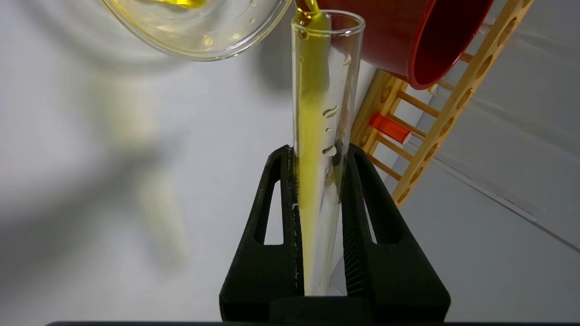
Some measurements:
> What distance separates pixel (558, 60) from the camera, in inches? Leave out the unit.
14.4
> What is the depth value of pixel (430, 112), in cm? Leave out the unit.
31.6
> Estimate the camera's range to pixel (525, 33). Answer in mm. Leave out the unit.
383
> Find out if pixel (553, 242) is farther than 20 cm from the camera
yes
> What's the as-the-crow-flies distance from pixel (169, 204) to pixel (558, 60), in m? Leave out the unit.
0.477
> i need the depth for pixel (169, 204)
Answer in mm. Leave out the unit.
216
